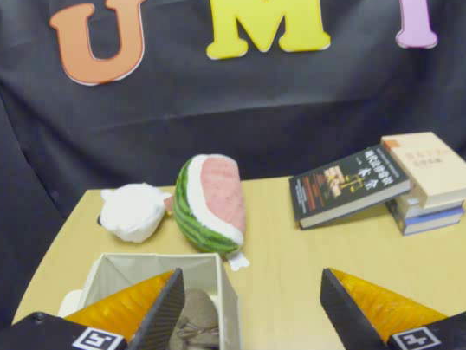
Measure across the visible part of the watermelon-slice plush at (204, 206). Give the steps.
Real size ≈ 14.5 cm
Edges: (173, 206), (243, 206)
Size in pixels = 243 − 173 = 70 px
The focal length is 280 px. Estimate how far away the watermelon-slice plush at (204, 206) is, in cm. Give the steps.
Depth = focal length × real size ÷ size in pixels = 280 × 14.5 ÷ 70 = 58.0 cm
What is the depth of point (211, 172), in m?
0.609
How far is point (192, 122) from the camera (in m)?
0.835
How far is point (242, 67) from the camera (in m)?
0.773
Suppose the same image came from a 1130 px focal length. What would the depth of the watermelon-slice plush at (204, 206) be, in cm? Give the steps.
Depth = focal length × real size ÷ size in pixels = 1130 × 14.5 ÷ 70 = 234.1 cm
